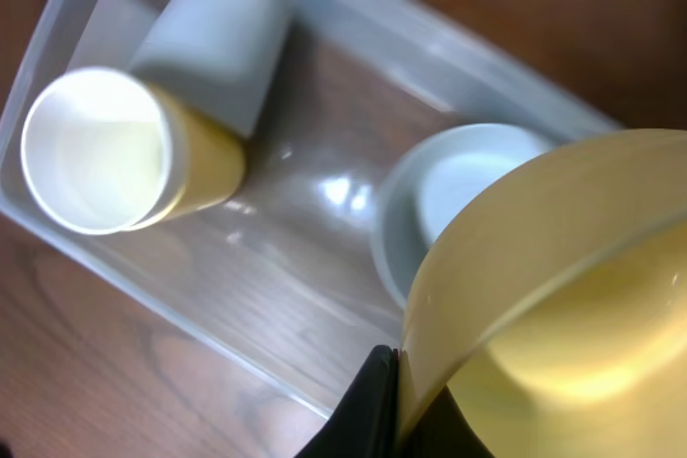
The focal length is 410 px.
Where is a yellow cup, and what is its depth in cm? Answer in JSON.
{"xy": [132, 163], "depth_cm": 19.3}
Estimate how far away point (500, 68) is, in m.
0.272
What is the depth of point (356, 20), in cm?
27.8
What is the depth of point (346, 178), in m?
0.289
